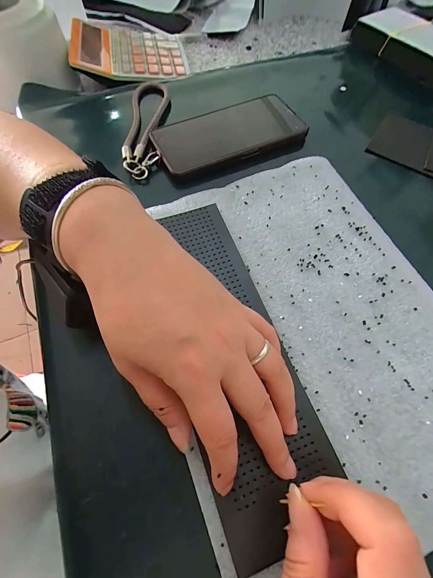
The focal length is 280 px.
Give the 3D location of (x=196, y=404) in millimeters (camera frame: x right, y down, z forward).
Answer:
(-10, 59, 143)

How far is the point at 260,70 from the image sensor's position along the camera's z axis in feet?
1.31

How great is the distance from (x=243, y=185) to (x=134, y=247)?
0.574 feet

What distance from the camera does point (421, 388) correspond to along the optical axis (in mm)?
201

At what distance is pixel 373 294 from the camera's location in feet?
0.76

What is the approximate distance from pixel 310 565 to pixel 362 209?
270 millimetres

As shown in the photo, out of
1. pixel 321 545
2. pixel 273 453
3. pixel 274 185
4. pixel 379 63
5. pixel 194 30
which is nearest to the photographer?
pixel 321 545

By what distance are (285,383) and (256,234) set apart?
142 mm

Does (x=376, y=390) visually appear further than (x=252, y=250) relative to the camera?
No

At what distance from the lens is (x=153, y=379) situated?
158 millimetres

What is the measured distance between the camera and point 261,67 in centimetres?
40.1

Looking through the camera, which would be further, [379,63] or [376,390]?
[379,63]

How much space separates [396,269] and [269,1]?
0.61 meters

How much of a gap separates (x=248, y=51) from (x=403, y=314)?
0.55 metres

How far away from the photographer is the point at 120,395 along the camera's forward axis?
248mm

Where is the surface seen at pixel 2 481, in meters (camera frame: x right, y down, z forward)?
(-0.134, 0.120, 0.176)

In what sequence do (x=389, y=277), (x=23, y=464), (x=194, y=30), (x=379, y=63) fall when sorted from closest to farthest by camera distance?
1. (x=23, y=464)
2. (x=389, y=277)
3. (x=379, y=63)
4. (x=194, y=30)

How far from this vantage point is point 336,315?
0.23 meters

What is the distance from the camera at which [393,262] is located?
24.4cm

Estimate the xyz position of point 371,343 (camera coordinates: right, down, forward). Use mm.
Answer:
(118, 42, 216)

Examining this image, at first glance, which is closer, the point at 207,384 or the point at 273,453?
the point at 207,384

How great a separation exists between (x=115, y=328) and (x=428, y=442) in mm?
213

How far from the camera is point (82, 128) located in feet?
1.14
